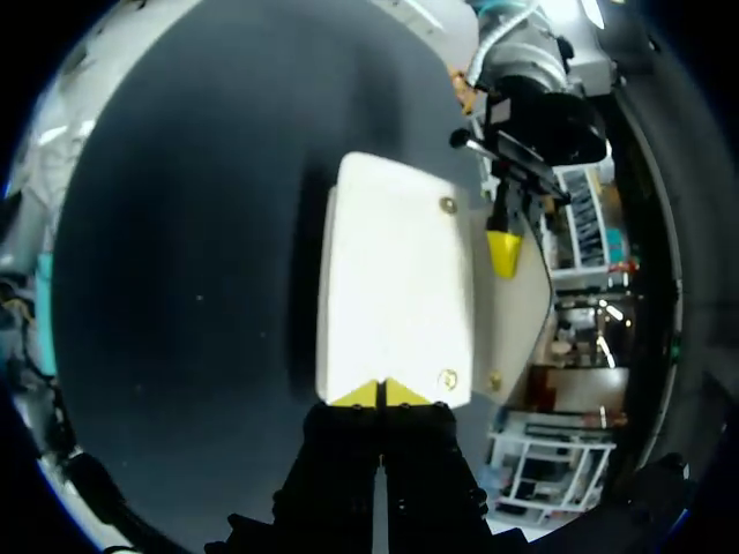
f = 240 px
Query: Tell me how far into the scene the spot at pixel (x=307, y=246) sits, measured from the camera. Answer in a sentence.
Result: The spot at pixel (x=307, y=246) sits about 197 millimetres away.
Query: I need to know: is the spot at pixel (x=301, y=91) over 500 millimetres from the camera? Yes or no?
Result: no
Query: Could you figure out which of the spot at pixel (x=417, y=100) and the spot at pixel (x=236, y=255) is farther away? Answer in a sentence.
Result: The spot at pixel (x=417, y=100) is deeper.
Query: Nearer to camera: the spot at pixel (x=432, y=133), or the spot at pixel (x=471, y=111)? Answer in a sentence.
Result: The spot at pixel (x=432, y=133) is nearer the lens.
